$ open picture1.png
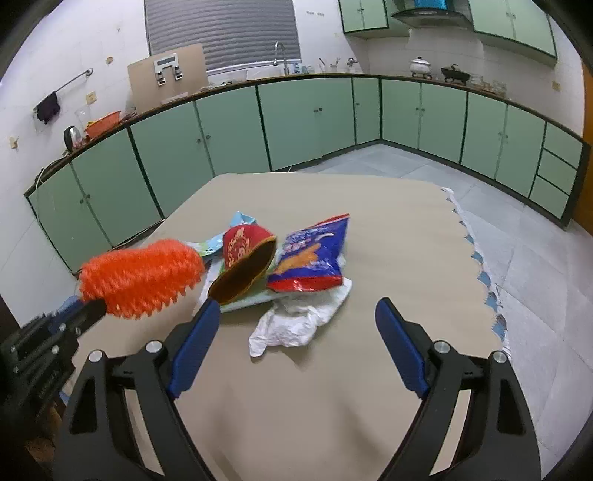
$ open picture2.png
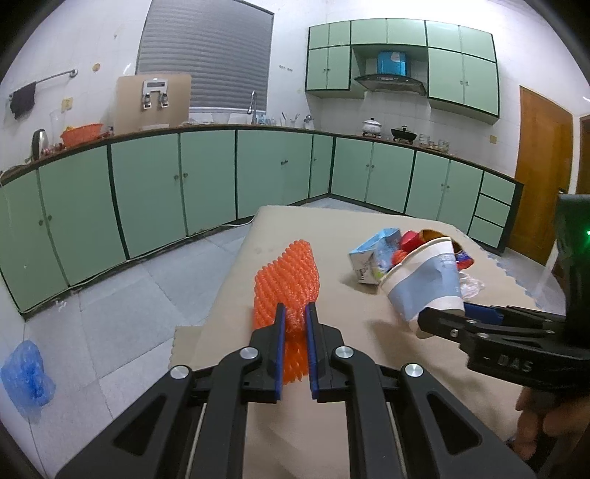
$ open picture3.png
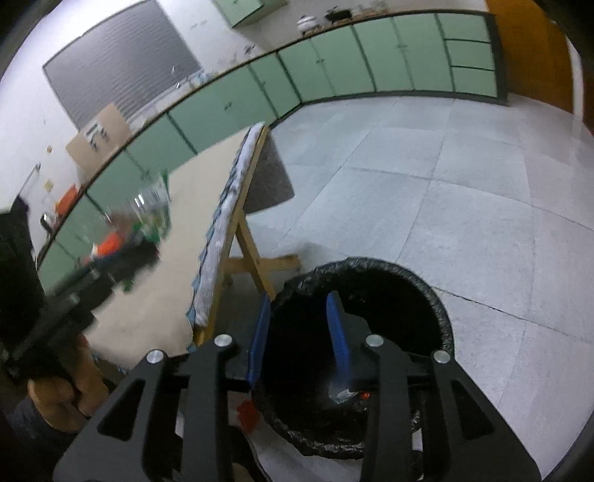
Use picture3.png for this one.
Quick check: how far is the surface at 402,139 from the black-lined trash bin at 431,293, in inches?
43.7
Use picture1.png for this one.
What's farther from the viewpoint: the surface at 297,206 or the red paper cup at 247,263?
surface at 297,206
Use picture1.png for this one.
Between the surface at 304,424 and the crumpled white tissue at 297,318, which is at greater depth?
crumpled white tissue at 297,318
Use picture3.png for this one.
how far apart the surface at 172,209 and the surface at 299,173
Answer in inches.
38.7
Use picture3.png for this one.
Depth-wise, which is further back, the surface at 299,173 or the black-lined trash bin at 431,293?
surface at 299,173
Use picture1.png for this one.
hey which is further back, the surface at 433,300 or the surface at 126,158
surface at 126,158
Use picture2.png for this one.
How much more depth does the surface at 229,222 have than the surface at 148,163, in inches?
25.5
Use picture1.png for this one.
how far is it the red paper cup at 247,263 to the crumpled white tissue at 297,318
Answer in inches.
2.7
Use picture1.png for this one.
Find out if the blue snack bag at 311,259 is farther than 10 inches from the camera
no
